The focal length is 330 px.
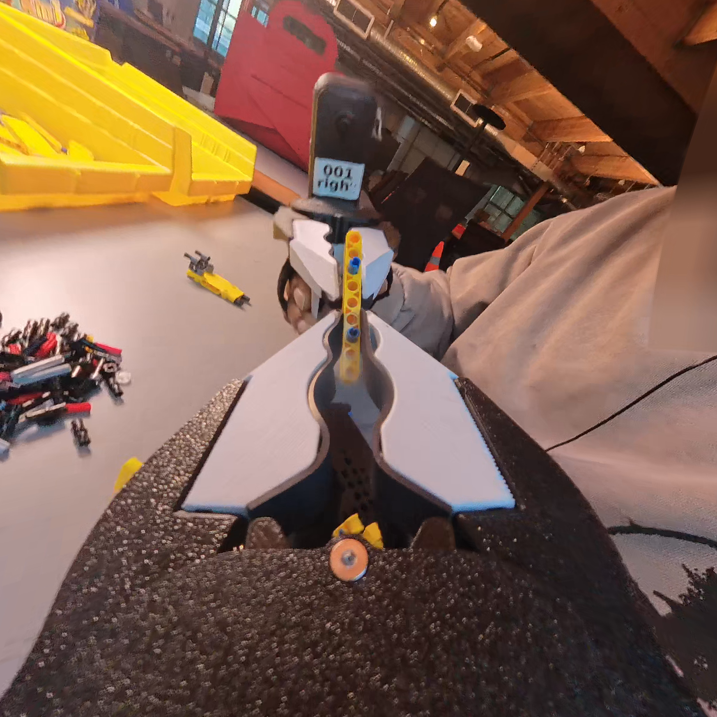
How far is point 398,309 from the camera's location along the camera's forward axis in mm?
377

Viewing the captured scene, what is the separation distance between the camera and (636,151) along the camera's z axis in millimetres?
3559

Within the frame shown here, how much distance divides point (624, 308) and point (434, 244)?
975 millimetres

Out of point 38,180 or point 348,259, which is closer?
point 348,259

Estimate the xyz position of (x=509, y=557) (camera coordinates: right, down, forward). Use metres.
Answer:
(0.026, 0.034, 0.057)

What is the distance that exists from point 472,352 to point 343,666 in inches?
13.15

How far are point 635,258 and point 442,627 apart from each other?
1.060 feet

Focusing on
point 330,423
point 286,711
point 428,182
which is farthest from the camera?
point 428,182

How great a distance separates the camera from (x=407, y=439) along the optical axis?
0.257ft

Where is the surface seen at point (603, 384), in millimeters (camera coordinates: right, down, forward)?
(171, 17, 229)

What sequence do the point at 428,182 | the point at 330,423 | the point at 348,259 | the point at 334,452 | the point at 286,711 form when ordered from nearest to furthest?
the point at 286,711
the point at 348,259
the point at 334,452
the point at 330,423
the point at 428,182

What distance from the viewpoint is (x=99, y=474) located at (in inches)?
6.67

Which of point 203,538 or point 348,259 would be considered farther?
point 348,259

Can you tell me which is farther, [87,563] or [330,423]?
[330,423]

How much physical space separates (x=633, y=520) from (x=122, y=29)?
116.8cm

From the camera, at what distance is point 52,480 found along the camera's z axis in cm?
15.7

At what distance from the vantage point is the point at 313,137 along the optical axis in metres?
0.242

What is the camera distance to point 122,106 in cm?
38.7

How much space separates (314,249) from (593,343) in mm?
219

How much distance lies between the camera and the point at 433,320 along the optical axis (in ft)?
1.357

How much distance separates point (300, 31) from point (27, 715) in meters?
1.175

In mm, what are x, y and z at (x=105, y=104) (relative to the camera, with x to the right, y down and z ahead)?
(-301, -305, 387)

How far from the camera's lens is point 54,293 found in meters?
0.239
